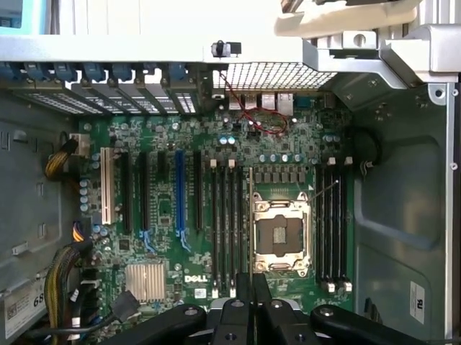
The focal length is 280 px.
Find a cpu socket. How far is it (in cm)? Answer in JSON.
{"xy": [282, 221], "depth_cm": 33.7}
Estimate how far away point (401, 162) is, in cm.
25.6
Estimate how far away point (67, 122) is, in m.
0.312
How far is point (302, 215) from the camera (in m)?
0.336
